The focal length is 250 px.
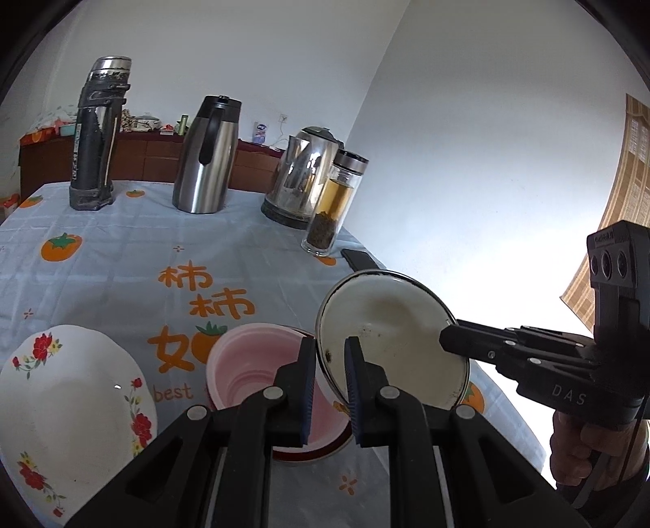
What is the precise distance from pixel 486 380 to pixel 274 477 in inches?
15.49

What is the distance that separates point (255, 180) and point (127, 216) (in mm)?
1880

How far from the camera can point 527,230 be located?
1.082 meters

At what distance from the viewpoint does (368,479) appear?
0.576 ft

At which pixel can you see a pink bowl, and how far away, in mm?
(250, 366), 209 mm

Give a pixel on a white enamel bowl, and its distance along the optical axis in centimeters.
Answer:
(390, 337), 16.5 centimeters

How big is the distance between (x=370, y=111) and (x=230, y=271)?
8.637ft

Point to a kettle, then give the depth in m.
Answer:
(301, 183), 0.561 m

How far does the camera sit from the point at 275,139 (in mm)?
2231

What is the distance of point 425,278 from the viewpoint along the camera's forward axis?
1726mm

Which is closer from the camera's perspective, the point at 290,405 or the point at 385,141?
the point at 290,405

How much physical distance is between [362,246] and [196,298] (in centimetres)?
45.8

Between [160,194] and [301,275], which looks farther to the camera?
[160,194]

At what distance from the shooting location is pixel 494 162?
3.976 feet

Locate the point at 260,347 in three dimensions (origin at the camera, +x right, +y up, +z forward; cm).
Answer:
(-6.0, -6.0, 21.0)

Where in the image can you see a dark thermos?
[94, 137]

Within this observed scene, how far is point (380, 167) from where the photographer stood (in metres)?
2.117

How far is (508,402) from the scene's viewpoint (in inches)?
12.72

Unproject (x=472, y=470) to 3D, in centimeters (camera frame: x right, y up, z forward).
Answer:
(3.7, -4.9, 4.2)

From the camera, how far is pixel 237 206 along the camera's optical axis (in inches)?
22.86

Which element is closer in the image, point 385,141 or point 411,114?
point 411,114

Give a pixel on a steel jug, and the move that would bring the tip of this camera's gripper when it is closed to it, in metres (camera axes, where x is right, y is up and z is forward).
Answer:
[207, 158], offset (-0.227, 0.263, 0.260)

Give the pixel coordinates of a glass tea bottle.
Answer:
(332, 208)
